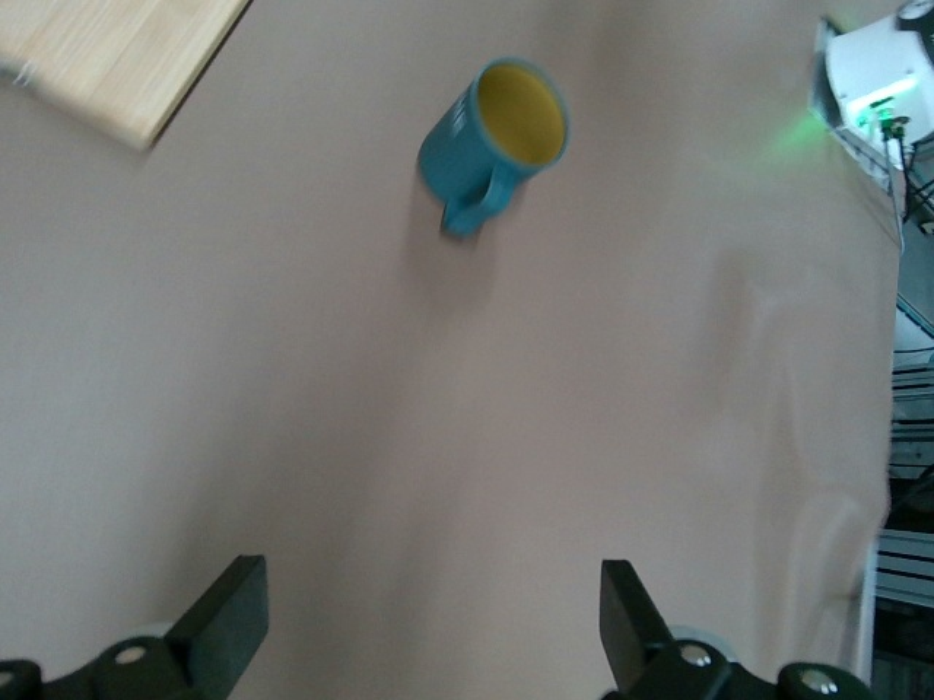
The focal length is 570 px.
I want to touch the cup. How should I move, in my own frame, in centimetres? 4.4 cm right, 21.1 cm up and 30.0 cm forward from the fingertips.
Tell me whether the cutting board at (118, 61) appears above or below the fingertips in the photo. The cutting board at (118, 61) appears above the fingertips in the photo.
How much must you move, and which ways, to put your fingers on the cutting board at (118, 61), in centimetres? You'd move 20.6 cm left, 22.6 cm up and 19.8 cm forward.
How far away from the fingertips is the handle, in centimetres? Looks like 31.0 cm.
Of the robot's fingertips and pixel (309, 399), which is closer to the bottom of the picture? The robot's fingertips are nearer the bottom of the picture than pixel (309, 399).
